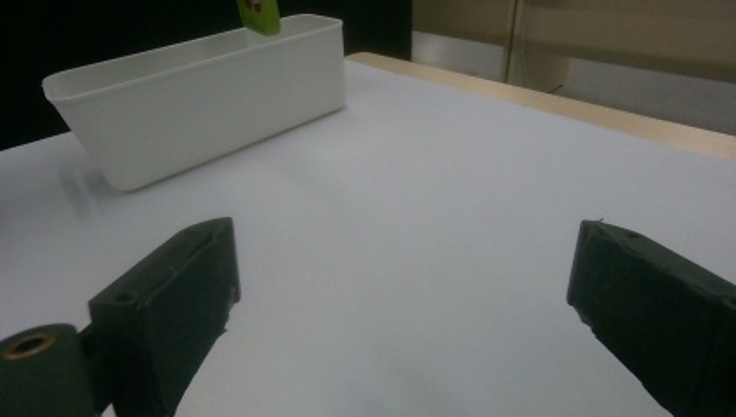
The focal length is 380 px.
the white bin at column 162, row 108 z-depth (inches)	12.9
